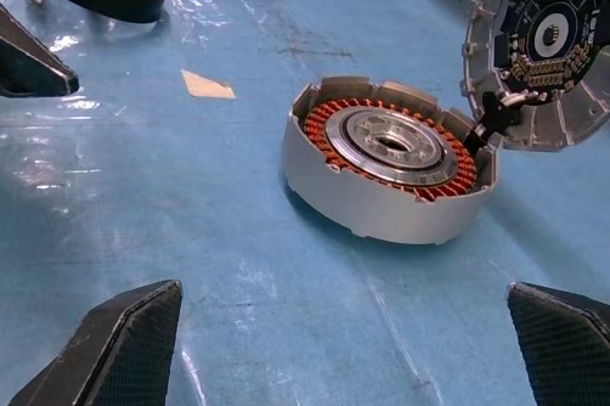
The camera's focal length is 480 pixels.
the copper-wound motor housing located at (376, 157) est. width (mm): 97
